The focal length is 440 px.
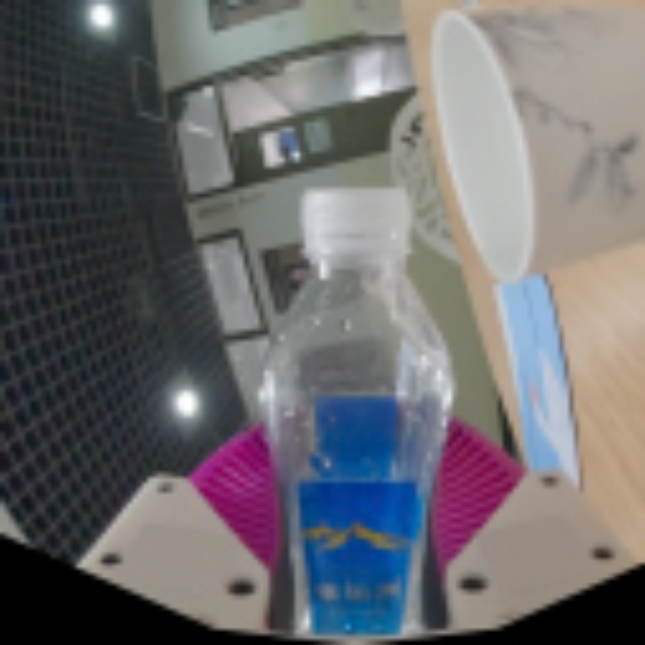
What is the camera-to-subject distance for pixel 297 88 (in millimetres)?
3947

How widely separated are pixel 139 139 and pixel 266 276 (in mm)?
1790

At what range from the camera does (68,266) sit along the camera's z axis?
235.4cm

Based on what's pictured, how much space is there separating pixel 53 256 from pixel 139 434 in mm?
1258

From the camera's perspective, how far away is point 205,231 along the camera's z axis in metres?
4.283

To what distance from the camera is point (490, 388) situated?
4.269m

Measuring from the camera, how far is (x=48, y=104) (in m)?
2.175

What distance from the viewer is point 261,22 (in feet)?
11.938

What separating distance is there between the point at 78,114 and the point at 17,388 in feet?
6.259

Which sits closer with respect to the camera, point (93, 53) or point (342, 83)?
point (93, 53)

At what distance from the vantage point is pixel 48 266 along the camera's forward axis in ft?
7.136

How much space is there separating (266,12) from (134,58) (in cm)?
140.4

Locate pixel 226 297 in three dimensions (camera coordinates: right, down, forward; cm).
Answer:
(-96.5, -23.4, 438.0)

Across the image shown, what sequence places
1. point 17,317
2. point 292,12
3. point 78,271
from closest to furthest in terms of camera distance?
point 17,317, point 78,271, point 292,12

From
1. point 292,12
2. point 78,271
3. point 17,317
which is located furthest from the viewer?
point 292,12

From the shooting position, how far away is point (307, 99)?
13.012 ft

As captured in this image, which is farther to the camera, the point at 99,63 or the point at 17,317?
the point at 99,63

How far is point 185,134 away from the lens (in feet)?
13.550

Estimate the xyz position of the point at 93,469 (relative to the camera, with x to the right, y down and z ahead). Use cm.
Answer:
(-129.8, 89.3, 219.1)

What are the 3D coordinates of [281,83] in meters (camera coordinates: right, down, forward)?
(-0.440, -2.334, 3.944)

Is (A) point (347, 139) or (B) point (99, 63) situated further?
(A) point (347, 139)

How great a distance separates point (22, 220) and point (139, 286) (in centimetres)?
120.2

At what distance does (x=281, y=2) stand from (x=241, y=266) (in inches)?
106.52
